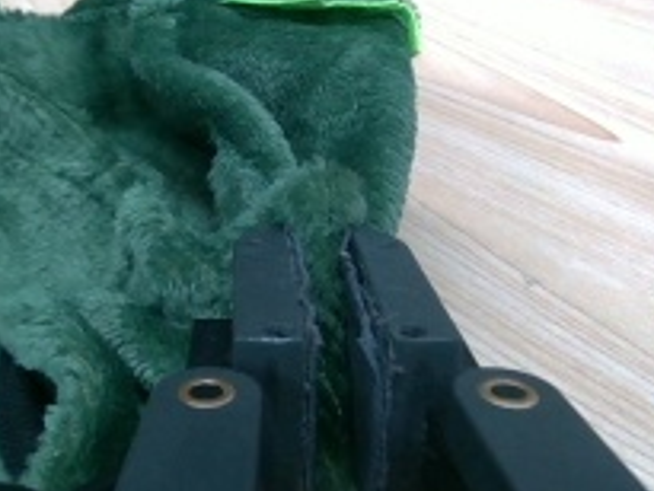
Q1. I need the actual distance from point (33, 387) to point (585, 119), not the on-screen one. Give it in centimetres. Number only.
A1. 19.1

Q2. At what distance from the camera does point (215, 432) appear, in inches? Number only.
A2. 2.5

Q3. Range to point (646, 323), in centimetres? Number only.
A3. 19.5

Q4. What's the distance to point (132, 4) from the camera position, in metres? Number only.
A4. 0.160

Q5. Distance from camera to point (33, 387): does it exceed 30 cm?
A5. no

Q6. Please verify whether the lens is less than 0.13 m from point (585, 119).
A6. no

